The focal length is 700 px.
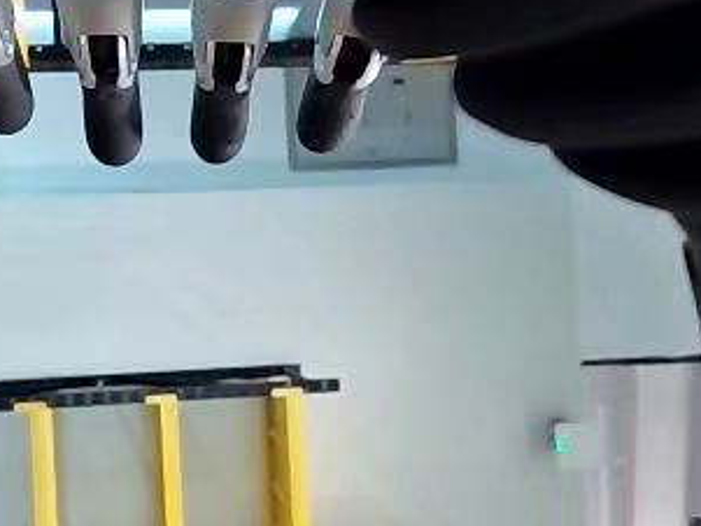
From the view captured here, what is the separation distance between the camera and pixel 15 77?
5.91 inches

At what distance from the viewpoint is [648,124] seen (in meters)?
0.085

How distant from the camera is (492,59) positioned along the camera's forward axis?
0.089 metres

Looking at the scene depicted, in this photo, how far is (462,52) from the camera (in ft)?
0.273

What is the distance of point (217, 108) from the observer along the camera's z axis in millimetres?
163

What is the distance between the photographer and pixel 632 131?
0.086 meters
